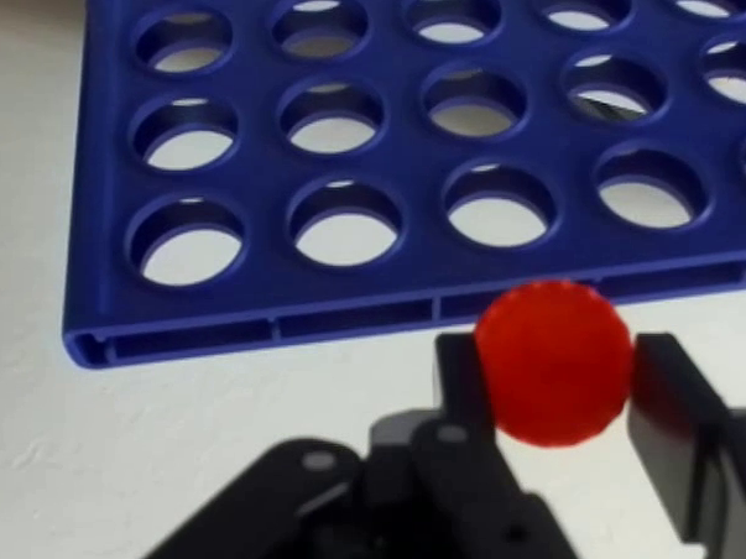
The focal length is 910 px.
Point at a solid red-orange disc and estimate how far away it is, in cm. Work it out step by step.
Position in the image: (554, 344)
Edge pixels: (539, 282), (578, 442)
Size in the image = sqrt((578 - 539)^2 + (442 - 282)^2) = 165 px
Actual size ≈ 2.9 cm
Depth = focal length * actual size / size in the image = 910 * 2.9 / 165 = 16.0 cm
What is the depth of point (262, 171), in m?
0.20
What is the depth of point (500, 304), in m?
0.16
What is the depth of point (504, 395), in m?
0.16
